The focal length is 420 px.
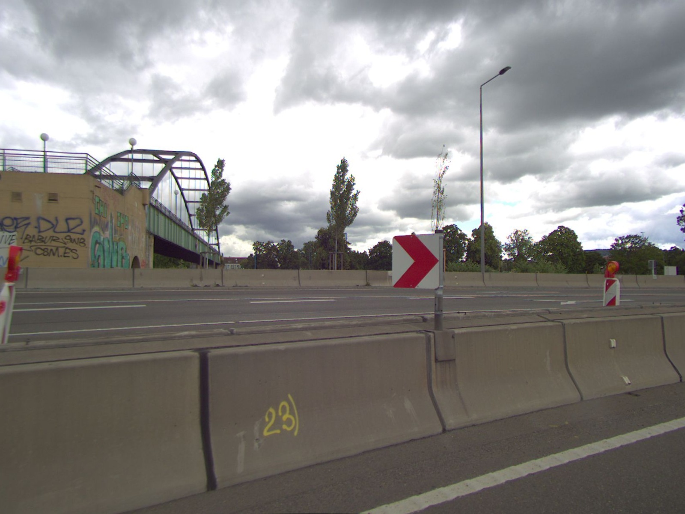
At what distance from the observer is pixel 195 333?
7.41 m

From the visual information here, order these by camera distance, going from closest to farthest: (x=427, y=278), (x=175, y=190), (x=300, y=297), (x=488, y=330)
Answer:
(x=427, y=278) → (x=488, y=330) → (x=300, y=297) → (x=175, y=190)

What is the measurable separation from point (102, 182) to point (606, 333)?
20.2 metres

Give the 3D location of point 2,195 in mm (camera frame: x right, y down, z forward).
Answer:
(-13661, -2383, 16182)

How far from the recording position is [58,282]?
14898 millimetres

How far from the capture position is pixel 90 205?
57.4 feet

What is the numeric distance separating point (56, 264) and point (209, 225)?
6.96 meters

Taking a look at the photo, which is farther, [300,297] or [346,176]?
[346,176]

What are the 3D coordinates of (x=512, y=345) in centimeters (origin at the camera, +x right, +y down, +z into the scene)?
(174, 88, 443)

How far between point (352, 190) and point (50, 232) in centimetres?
1430

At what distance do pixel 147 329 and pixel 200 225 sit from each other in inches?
553

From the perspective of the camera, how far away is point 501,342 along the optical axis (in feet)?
14.5

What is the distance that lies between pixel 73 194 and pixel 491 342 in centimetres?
1803

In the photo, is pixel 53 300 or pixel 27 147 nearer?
pixel 53 300

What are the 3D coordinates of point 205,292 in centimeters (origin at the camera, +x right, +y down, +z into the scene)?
(-483, 120, 1455)

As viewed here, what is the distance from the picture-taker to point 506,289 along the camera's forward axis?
19.9 metres

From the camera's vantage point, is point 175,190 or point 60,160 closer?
point 60,160

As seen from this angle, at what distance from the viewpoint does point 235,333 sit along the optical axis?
747 centimetres

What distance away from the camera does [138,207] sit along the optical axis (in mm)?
25257

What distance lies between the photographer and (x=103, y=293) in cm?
1337

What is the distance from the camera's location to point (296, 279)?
761 inches

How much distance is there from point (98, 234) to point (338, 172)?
12336mm

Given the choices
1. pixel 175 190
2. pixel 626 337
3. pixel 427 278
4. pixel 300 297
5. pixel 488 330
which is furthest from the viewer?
pixel 175 190
